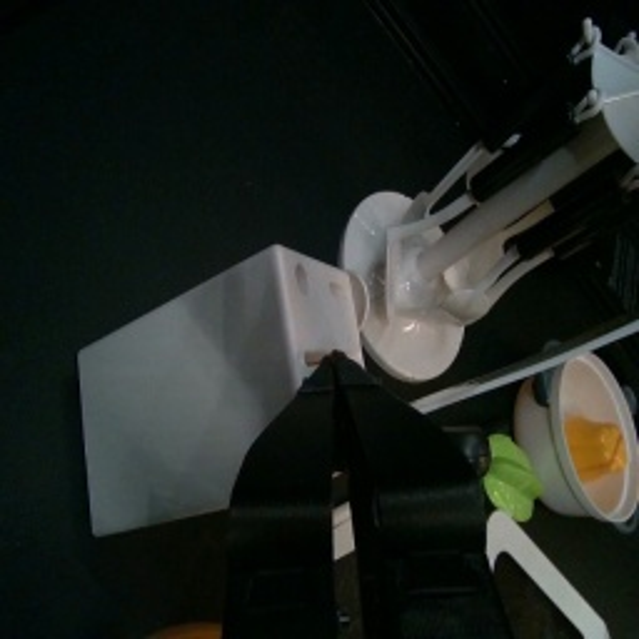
Estimate depth: the point at (495,36).
a) 11 cm b) 84 cm c) 22 cm d) 43 cm
d) 43 cm
Looking at this photo, is the point at (58,73) or the point at (330,133) farther from where the picture was taken?
a) the point at (58,73) b) the point at (330,133)
b) the point at (330,133)
Given 70 cm, is the point at (590,580) nearer the camera than that?
a) Yes b) No
a) Yes
In this picture, how far from the camera is the point at (325,123)?
a) 30 cm b) 64 cm
a) 30 cm
In this image, which is closer: the point at (507,345) or the point at (160,48)?
a) the point at (507,345) b) the point at (160,48)
b) the point at (160,48)
